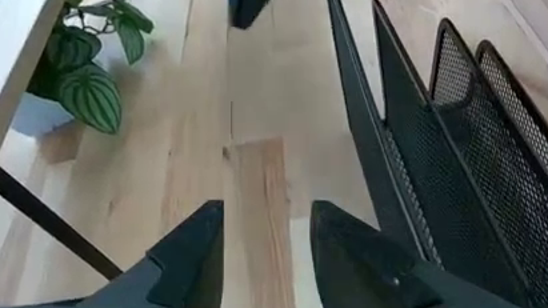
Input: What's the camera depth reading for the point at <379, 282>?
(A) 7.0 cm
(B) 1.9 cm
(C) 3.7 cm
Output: (A)
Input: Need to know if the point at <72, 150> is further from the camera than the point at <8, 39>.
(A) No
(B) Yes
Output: (B)
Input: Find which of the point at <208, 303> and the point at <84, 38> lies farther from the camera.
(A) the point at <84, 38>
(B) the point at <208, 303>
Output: (A)
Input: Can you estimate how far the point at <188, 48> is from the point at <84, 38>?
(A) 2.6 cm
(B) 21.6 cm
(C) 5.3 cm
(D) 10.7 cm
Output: (D)
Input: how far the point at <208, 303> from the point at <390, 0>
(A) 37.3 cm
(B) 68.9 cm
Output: (A)
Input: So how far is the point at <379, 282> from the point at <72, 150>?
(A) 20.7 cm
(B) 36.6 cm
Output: (B)
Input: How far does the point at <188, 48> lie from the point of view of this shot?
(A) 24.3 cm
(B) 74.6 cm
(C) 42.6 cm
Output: (C)
